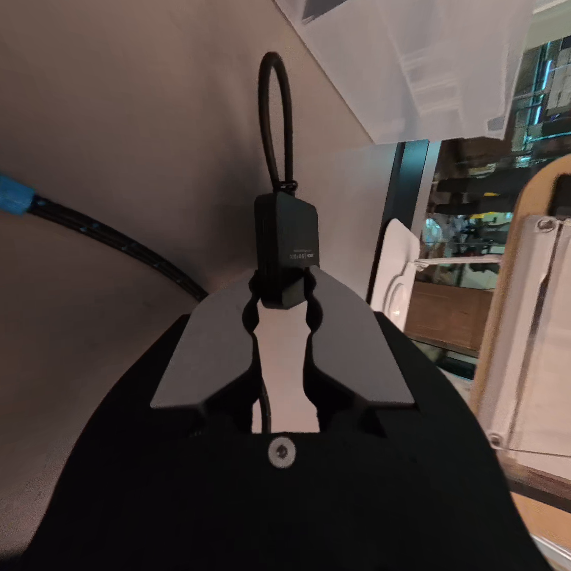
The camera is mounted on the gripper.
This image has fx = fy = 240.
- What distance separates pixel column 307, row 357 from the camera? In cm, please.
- 7.8 cm from the camera.
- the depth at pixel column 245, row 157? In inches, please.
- Depth: 5.5 in.
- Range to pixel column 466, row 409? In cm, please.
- The depth is 6.1 cm.
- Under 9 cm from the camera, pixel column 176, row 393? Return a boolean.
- True
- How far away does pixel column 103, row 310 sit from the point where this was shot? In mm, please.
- About 103 mm from the camera.
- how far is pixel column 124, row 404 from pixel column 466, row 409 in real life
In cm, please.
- I'd say 8.9 cm.
